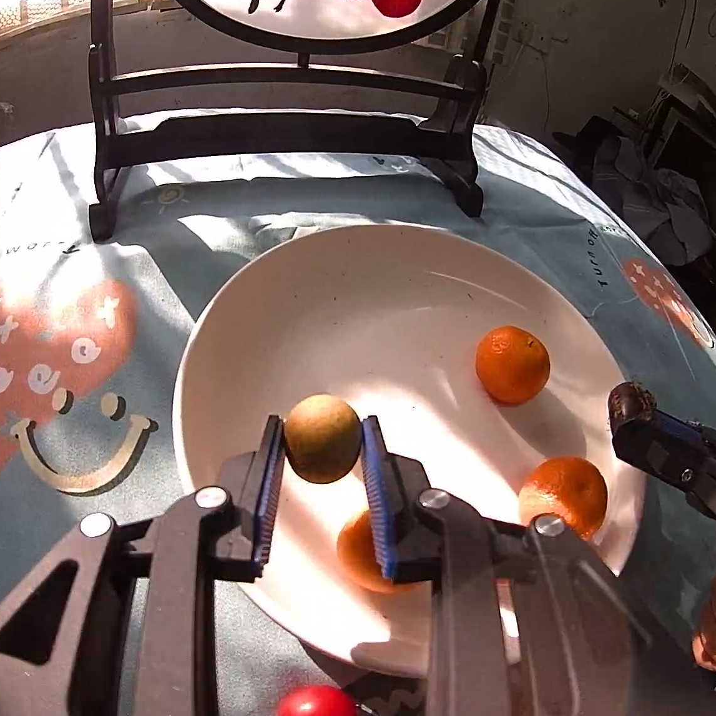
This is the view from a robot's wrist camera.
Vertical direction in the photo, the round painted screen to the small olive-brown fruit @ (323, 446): down.
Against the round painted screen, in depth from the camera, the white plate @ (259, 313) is closer.
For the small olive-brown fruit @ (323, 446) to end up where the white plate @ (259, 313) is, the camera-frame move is 3 cm to the left, 4 cm up and 9 cm forward.
